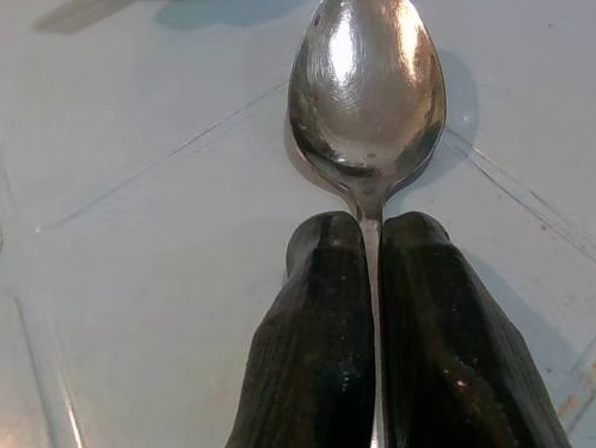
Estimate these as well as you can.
<question>Tell me: the metal spoon seen at column 367, row 83 or pixel column 335, row 367, which is nearer the camera?</question>
<answer>Pixel column 335, row 367</answer>
<question>Need to know if pixel column 48, row 59 is further from the camera than pixel column 206, row 318.</question>
<answer>Yes</answer>
<question>If I'm looking through this camera, how far away is pixel column 554, row 421? I need it in cm.</question>
<answer>About 6.1 cm</answer>
<question>Give me the direct distance from the metal spoon seen at column 367, row 83 to pixel column 48, row 59. I need it in cm.</question>
<answer>About 11.3 cm</answer>
